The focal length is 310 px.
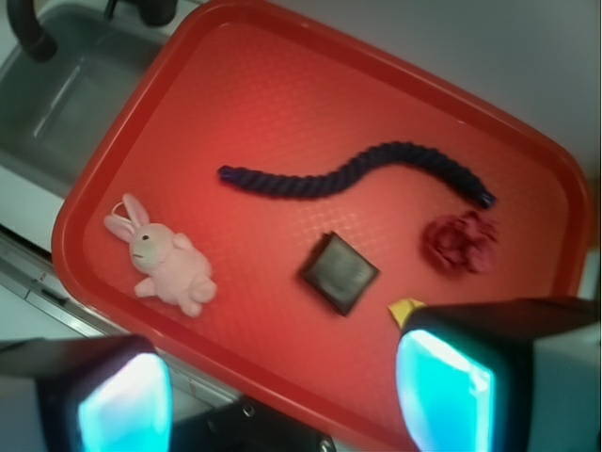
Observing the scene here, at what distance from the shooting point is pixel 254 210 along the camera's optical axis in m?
0.241

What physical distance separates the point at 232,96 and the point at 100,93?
0.378 feet

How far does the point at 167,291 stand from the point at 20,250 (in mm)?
131

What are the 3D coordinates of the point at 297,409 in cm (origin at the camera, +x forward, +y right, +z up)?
(20.2, 0.8, -11.9)

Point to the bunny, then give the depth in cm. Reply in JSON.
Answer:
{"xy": [163, 261], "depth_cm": 19.9}

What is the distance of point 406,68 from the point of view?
0.836 feet

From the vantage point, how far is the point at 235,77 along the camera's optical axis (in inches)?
10.32

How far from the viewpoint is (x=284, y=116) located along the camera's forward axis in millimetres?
257

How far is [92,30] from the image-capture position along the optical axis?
264 millimetres

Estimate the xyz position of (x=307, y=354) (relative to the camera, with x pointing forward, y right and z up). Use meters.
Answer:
(0.223, 0.015, -0.089)

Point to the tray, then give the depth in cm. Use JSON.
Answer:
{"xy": [282, 113], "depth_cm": 25.8}

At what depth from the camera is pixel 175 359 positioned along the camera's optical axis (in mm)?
211

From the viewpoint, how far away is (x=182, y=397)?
0.212 metres

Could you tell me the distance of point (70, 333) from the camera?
0.212 meters

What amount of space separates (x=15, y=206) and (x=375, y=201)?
287 millimetres

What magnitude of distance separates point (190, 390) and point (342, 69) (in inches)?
11.18
